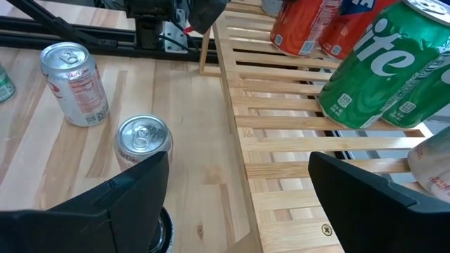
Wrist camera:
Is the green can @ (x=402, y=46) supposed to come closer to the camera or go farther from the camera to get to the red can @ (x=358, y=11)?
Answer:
farther
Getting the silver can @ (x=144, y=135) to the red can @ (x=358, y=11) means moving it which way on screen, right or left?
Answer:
right
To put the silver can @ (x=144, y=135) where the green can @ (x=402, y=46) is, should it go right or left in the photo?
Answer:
right
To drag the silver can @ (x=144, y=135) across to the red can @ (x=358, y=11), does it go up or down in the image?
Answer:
up
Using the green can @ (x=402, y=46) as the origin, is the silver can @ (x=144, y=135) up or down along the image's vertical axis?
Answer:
down
